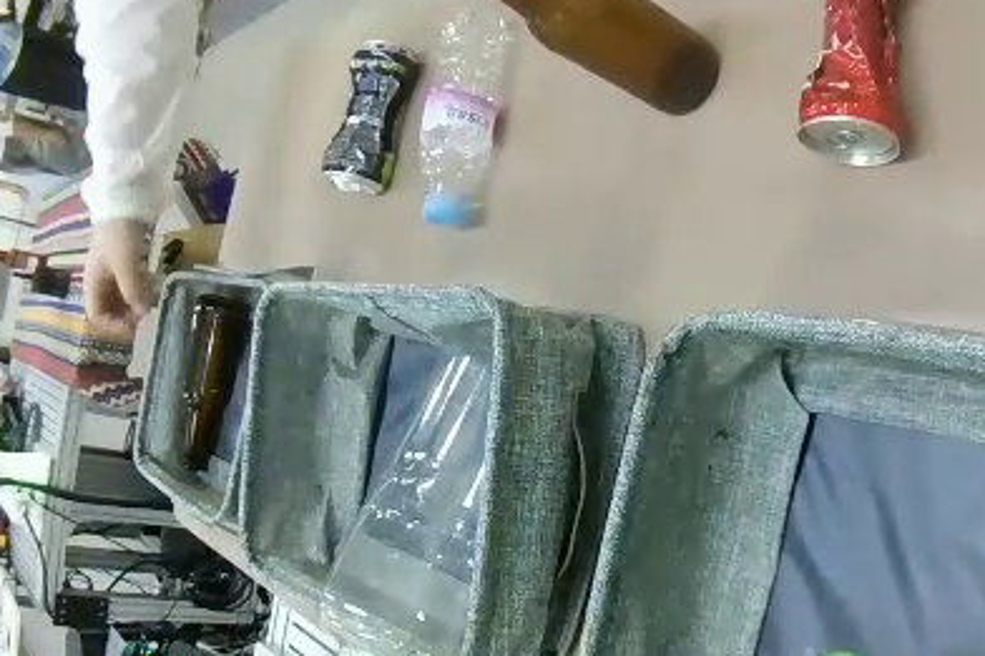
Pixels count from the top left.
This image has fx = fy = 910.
### Compared with 1in, is the small plastic bottle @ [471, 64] narrower?
No.

### Imagine sliding the crushed red can @ [850, 116] to where the small plastic bottle @ [471, 64] is: how far left/right, up/down and forward/back does it go, by the camera's axes? I need it in inches.
8.0in to the left, 5.4in up and 11.0in forward.

